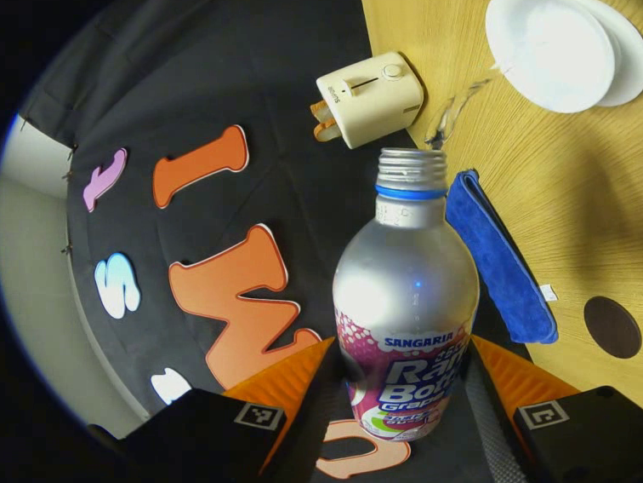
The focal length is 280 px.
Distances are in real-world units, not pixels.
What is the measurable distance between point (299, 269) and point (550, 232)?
0.42 meters

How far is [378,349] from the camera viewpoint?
90 millimetres

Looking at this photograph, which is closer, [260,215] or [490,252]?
[490,252]

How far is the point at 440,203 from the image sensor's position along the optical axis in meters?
0.08

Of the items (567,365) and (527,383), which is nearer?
(527,383)

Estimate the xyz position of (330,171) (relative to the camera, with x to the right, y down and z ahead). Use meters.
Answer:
(0.014, -0.160, 0.539)

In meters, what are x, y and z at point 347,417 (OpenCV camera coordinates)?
(0.021, 0.409, 0.452)

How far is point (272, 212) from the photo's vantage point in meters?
0.56

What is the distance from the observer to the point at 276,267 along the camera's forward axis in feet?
1.73

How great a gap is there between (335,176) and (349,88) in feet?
0.74

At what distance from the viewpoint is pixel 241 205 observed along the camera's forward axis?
581 millimetres

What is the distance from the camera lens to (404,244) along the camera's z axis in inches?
3.41

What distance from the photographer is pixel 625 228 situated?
10.0 cm

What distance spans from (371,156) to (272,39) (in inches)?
15.31

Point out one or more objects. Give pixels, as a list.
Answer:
- water bottle (404,294)
- teacup (549,47)

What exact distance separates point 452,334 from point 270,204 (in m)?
0.52

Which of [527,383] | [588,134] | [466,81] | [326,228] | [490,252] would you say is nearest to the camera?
[527,383]

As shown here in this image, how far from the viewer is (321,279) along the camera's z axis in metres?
0.51
